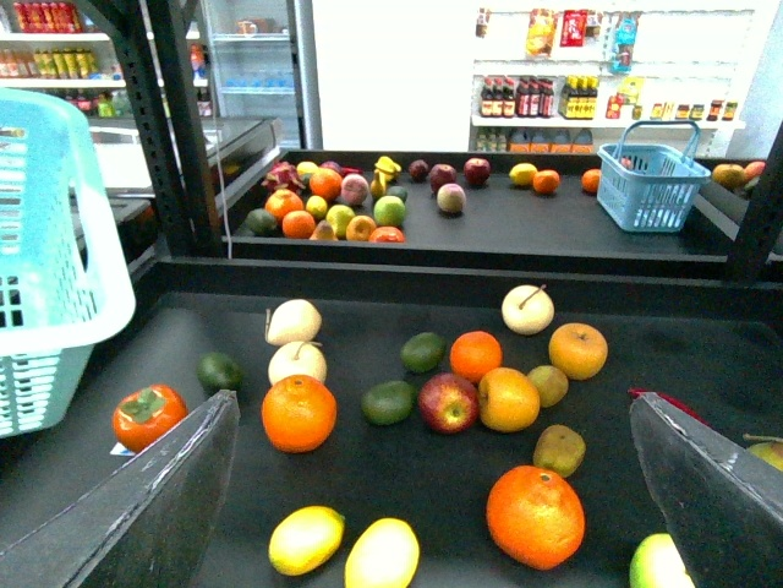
The hand-frame displacement from the fingertips to the big orange at x=534, y=507 is 134 millimeters to the right, 355 millimeters down and 242 millimeters forward.
